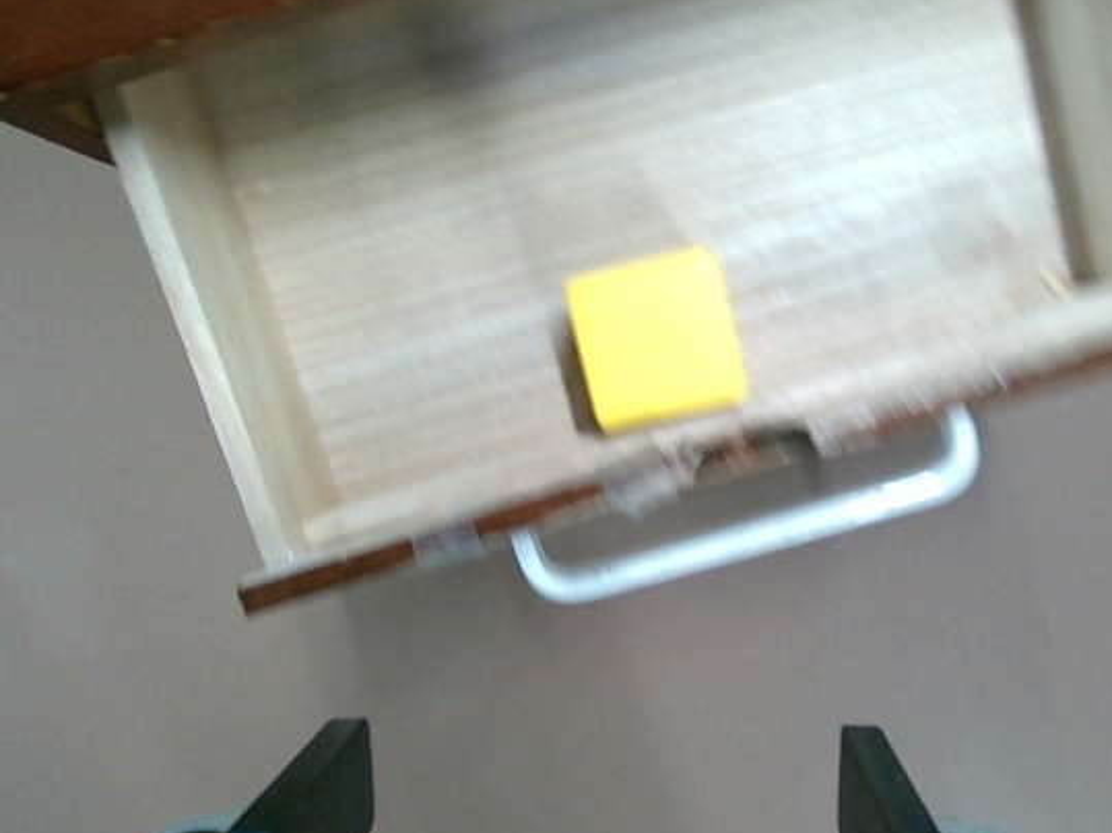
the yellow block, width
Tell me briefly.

My estimate is 5.1cm.

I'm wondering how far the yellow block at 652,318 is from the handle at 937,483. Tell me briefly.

I get 11.9cm.

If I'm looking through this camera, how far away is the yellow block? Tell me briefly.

I'd say 26.0cm.

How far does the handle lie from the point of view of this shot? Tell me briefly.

Somewhere near 28.7cm.

